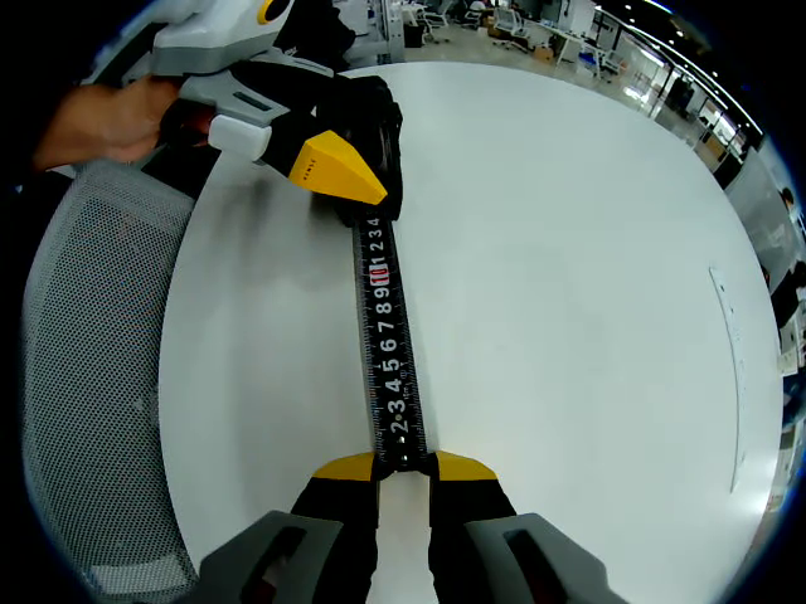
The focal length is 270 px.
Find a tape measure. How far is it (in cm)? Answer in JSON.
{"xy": [393, 395], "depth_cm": 11.3}
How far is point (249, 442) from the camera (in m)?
0.13
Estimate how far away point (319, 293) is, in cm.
15.3
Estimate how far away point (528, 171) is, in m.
0.17
